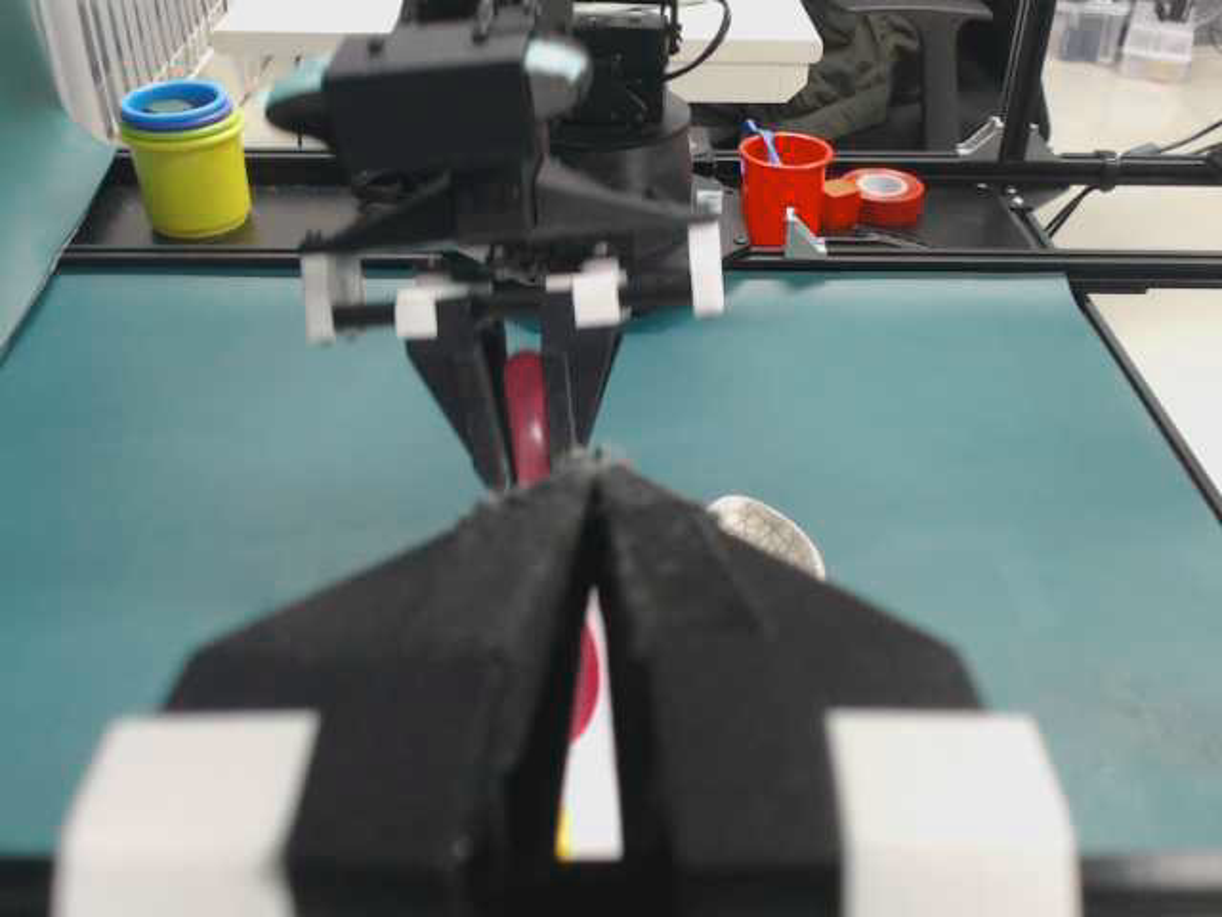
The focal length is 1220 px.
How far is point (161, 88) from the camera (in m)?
0.858
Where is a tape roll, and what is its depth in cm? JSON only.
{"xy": [888, 191], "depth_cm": 89.6}
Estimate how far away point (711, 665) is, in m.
0.066
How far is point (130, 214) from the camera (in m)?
0.879
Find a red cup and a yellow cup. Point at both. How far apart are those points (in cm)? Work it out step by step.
Red cup: at (785, 186), depth ≈ 84.0 cm
Yellow cup: at (186, 157), depth ≈ 82.3 cm
Difference in the image plane ≈ 41.0 cm
Depth difference = 84.0 - 82.3 = 1.7 cm
Straight-line distance = √(difference in the image plane² + depth difference²) = √(41.0² + 1.7²) = 41.0 cm
